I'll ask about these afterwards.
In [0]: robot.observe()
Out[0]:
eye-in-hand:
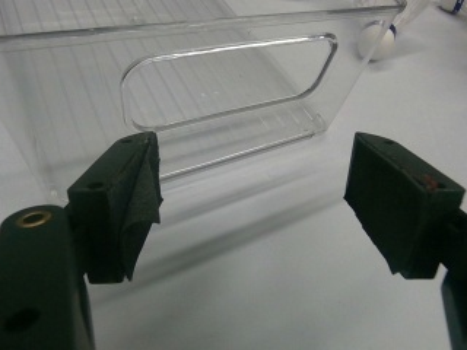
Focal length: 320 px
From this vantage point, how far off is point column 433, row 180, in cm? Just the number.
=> 7.6
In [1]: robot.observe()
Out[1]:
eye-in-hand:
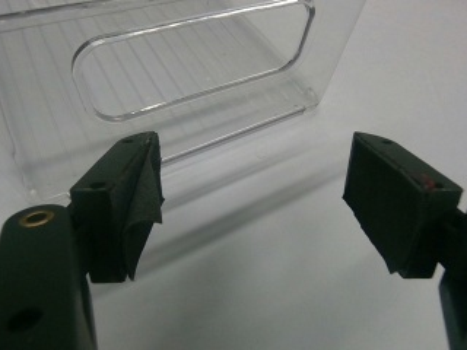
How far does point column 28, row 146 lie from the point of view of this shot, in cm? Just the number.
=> 12.5
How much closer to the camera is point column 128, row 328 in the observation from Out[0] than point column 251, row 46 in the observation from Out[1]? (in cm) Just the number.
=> 9.1
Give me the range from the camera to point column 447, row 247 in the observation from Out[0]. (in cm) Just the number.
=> 7.4
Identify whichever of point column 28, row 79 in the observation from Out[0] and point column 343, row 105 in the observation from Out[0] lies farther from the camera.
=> point column 343, row 105 in the observation from Out[0]
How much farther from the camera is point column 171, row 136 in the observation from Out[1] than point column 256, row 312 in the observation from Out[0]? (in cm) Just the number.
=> 3.2
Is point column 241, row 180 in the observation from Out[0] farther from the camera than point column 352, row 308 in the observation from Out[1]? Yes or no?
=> Yes.
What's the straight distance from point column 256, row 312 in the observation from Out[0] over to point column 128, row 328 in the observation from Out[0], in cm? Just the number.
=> 4.7
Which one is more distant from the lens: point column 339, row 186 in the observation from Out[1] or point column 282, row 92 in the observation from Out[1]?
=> point column 282, row 92 in the observation from Out[1]
